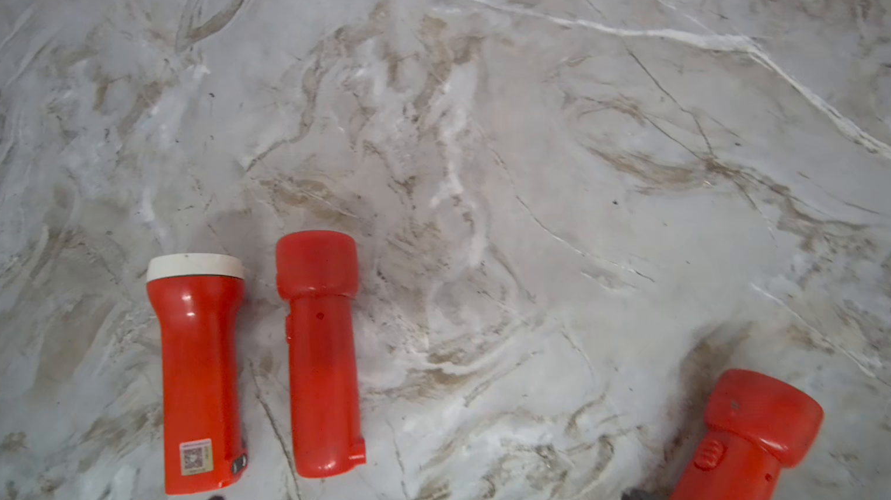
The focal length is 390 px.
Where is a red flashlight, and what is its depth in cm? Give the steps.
Position in the image: (316, 257)
Opposite edges: (289, 355), (354, 352)
Apparent size = √((354 − 289)² + (355 − 352)²) = 65 px
True size ≈ 3.4 cm
Distance from the camera = focal length × true size ÷ apparent size = 390 × 3.4 ÷ 65 = 20.4 cm
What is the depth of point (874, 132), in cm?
27.7
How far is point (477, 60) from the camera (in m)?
0.285
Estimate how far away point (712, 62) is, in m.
0.287
